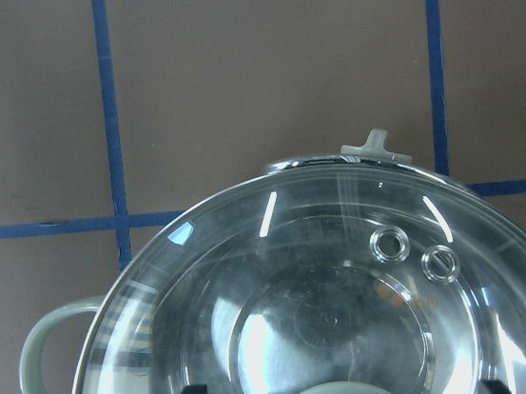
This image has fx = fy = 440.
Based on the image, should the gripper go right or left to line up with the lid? right
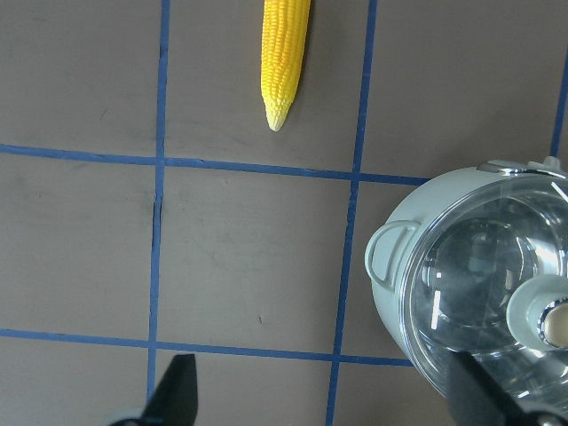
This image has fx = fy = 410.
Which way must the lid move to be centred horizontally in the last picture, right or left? left
